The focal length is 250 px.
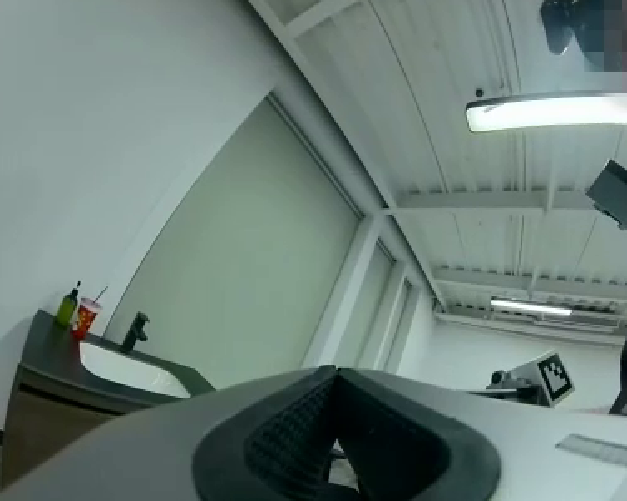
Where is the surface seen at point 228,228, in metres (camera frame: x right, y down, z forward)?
(-0.530, -0.134, 1.537)

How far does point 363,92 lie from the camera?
5.567 feet

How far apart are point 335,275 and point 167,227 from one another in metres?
1.541

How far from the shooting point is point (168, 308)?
1278 millimetres

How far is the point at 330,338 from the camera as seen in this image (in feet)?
7.016

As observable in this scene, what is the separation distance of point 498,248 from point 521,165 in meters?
1.345

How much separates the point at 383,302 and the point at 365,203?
1.348 meters

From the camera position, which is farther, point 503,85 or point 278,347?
point 278,347

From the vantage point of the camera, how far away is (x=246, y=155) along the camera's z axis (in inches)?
62.57

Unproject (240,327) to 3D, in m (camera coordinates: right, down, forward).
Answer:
(-0.494, 0.512, 1.629)

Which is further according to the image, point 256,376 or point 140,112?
point 256,376

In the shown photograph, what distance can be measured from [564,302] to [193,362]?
189.88 inches

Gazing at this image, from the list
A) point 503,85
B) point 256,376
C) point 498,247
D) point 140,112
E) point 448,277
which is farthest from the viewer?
point 448,277

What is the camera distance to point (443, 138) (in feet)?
5.720

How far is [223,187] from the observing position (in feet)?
4.883

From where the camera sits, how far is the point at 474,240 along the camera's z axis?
266.8 cm

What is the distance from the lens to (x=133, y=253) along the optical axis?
1030 mm

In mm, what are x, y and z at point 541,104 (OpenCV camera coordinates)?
(1164, -767, 889)

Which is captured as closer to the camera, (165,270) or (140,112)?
(140,112)

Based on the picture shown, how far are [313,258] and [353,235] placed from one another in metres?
0.641

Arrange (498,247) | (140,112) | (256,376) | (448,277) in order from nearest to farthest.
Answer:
1. (140,112)
2. (256,376)
3. (498,247)
4. (448,277)

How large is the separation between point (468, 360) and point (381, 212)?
3.618 meters

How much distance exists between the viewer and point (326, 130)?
1.874 meters
